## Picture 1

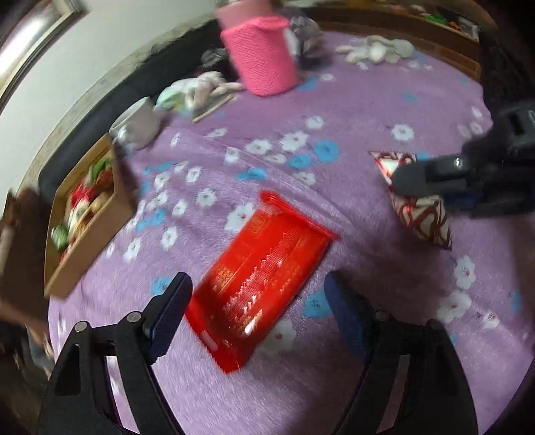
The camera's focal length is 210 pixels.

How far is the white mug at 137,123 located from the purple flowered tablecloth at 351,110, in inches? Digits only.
11.9
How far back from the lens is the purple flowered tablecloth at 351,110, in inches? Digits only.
7.4
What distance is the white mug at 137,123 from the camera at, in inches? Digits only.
10.2
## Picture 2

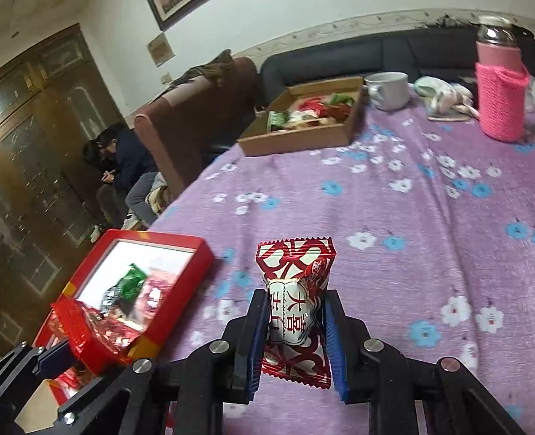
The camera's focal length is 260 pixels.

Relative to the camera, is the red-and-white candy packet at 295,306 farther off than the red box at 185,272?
No
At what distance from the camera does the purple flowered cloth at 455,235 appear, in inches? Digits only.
7.4
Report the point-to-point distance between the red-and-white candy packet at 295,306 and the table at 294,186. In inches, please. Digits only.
10.0
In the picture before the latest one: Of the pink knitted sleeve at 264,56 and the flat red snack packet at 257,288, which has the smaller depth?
flat red snack packet
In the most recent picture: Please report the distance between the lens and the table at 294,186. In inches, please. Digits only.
13.4
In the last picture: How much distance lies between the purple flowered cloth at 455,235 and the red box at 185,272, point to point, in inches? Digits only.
10.2
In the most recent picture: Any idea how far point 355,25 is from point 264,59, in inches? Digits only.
28.2
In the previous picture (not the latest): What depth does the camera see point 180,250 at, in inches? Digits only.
6.3
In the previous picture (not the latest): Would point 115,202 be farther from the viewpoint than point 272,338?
Yes
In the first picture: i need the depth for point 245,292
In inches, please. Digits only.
4.6
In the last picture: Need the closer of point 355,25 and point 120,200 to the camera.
point 355,25
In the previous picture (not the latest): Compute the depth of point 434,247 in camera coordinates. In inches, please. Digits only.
4.0
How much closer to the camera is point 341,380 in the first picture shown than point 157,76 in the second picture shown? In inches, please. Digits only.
83.9
